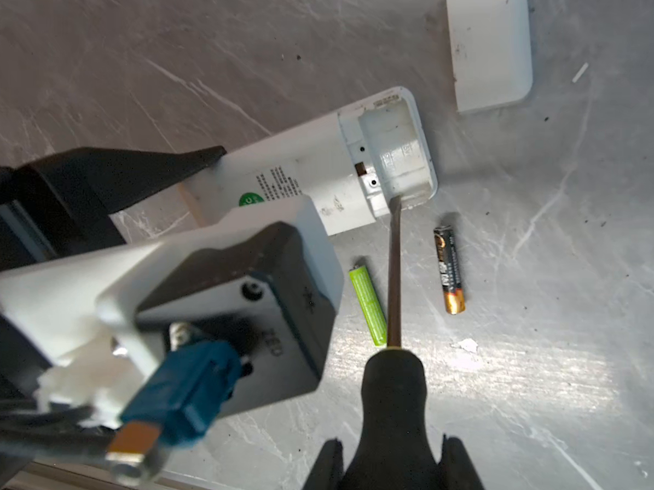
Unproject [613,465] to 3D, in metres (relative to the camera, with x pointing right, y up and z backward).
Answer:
(0.147, -0.107, -0.166)

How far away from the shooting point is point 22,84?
1.013 feet

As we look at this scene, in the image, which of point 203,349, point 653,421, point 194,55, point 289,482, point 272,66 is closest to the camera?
point 203,349

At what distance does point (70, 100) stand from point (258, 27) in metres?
0.156

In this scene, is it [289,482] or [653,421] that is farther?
[289,482]

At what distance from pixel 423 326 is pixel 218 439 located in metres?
0.178

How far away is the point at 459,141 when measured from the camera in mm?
177

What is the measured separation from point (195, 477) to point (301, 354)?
0.929 ft

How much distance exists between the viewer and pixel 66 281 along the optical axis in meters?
0.108

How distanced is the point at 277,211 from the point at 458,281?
0.395 feet

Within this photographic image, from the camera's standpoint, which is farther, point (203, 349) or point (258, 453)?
point (258, 453)

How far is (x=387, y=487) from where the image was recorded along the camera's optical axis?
0.230 feet

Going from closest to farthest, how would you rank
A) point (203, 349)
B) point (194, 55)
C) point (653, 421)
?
point (203, 349) < point (653, 421) < point (194, 55)

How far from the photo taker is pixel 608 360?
6.31 inches

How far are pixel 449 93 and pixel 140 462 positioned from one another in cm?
17.7

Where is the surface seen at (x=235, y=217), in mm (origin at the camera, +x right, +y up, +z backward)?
(-23, 7, -102)

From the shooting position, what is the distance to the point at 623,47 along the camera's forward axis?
14.0cm

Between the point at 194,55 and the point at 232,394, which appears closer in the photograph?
the point at 232,394

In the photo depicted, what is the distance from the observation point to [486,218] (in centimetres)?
17.7

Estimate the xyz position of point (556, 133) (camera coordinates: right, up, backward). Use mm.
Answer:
(107, 49, -157)

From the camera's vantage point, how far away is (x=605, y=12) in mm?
142

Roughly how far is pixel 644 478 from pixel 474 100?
0.643ft

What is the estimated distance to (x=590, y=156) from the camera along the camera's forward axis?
15.1cm
